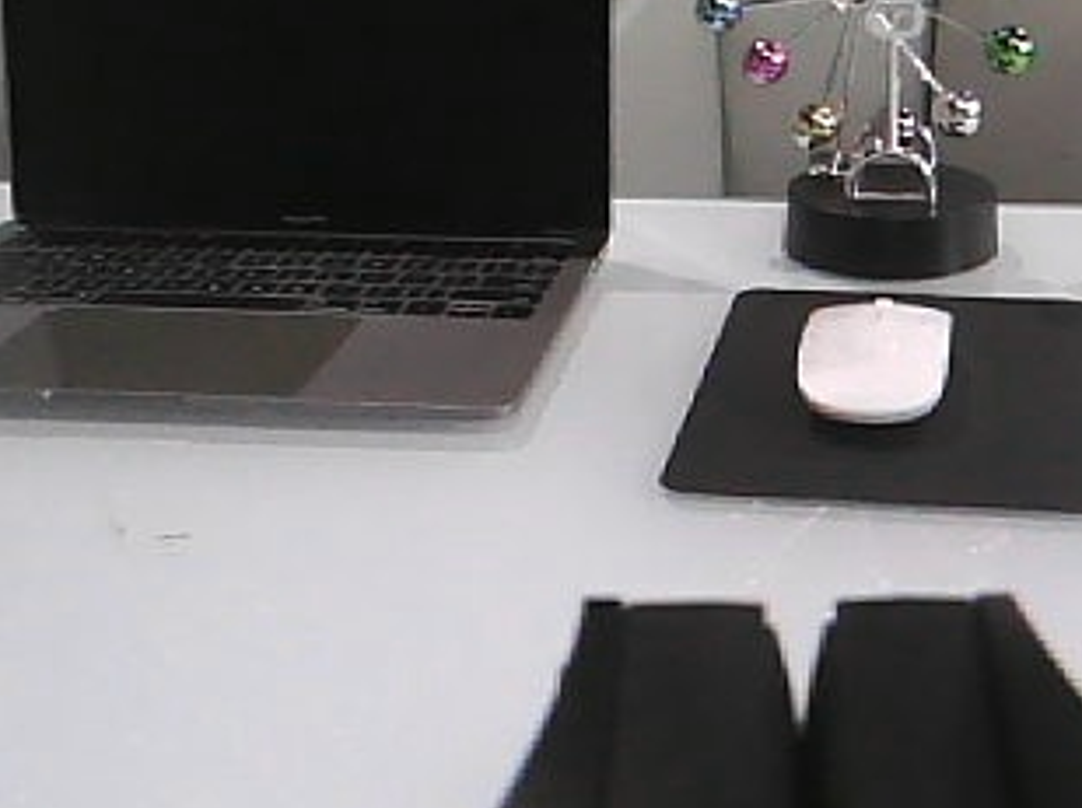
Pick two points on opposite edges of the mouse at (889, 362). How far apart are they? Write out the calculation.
Actual span ≈ 5.7 cm
Edge pixels: (796, 362), (947, 362)
Span in pixels = 947 − 796 = 151 px
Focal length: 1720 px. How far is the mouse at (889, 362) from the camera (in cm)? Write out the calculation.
Distance from the camera = focal length × actual span / span in pixels = 1720 × 5.7 / 151 = 64.9 cm
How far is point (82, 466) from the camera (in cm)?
62.2
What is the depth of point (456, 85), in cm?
84.0
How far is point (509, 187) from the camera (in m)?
0.846
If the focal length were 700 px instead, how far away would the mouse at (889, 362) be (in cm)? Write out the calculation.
Distance from the camera = focal length × actual span / span in pixels = 700 × 5.7 / 151 = 26.4 cm
